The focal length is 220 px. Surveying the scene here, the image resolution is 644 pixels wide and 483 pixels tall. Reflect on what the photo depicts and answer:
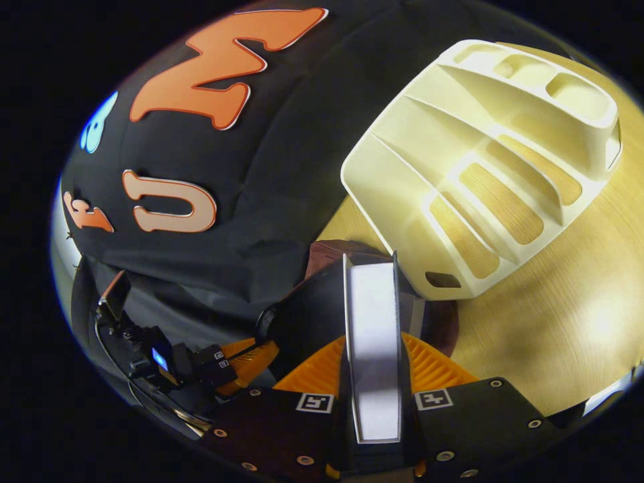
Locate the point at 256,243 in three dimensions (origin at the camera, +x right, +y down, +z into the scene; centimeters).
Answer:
(-23.1, 0.8, 73.1)

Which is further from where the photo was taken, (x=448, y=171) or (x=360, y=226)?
(x=360, y=226)

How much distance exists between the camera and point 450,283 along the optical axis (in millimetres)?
245

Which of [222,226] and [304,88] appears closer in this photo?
[304,88]

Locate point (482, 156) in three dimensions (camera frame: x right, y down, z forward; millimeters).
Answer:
(253, -165, 254)

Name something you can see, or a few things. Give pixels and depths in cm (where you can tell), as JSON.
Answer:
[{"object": "wooden bench", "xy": [593, 309]}, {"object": "book", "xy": [374, 335], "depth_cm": 10.6}, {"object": "cream bookshelf", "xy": [492, 174], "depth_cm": 23.8}]

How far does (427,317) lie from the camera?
0.892ft

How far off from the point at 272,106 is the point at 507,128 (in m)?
0.428

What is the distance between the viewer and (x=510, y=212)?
0.206m

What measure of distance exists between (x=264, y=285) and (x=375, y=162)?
2.407 feet

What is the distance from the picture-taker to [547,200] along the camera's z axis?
0.153 m

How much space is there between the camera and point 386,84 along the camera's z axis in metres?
0.332

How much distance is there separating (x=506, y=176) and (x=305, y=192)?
485 mm

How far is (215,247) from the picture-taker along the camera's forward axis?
2.248 ft

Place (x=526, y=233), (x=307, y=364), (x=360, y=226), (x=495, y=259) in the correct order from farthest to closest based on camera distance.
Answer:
(x=360, y=226) > (x=495, y=259) > (x=526, y=233) > (x=307, y=364)

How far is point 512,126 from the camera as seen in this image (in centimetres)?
18.5

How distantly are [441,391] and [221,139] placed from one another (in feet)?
1.701

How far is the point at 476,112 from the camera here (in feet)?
0.694
